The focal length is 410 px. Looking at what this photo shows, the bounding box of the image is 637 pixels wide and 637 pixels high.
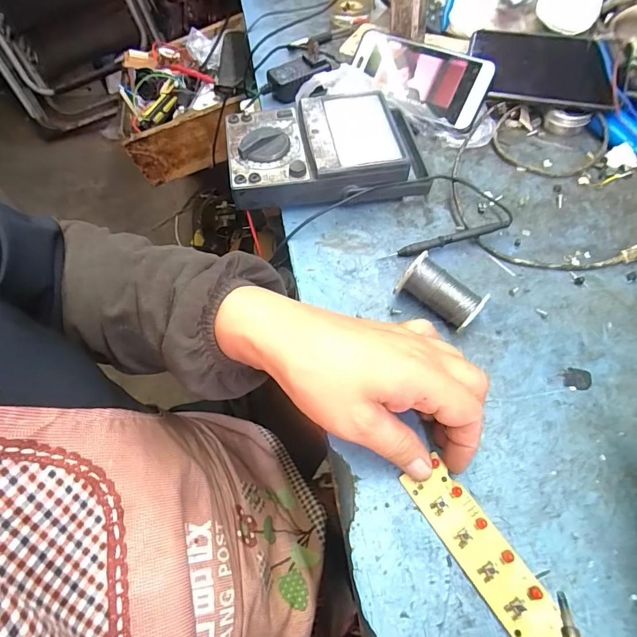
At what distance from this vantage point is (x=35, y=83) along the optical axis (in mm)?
1738

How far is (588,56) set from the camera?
0.435m

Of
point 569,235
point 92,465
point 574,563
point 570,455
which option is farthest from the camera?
point 569,235

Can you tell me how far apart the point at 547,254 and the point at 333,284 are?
19.4 cm

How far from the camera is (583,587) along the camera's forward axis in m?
0.240

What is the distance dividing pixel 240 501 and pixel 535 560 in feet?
0.673

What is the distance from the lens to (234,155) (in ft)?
1.281

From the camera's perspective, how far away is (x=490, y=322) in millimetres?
332

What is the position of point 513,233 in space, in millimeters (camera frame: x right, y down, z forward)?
(180, -79, 380)

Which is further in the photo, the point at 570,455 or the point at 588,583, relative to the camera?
the point at 570,455

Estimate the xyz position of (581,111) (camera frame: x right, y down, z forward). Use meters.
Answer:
(0.277, -0.218, 0.433)

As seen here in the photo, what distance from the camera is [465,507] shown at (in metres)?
0.256

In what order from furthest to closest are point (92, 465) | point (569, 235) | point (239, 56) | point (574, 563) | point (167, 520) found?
point (239, 56) > point (569, 235) > point (574, 563) > point (167, 520) > point (92, 465)

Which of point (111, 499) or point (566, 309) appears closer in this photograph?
point (111, 499)

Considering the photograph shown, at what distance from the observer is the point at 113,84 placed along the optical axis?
71.37 inches

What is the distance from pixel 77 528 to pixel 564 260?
40.1 cm

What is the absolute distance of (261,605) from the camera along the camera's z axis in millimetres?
279

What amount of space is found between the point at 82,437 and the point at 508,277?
1.097ft

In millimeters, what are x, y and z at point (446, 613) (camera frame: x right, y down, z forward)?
(73, 169, 235)

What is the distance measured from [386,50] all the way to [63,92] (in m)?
1.953

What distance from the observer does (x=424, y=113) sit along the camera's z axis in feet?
1.476

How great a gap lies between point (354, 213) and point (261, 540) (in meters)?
0.295

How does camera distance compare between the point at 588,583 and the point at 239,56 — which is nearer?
the point at 588,583
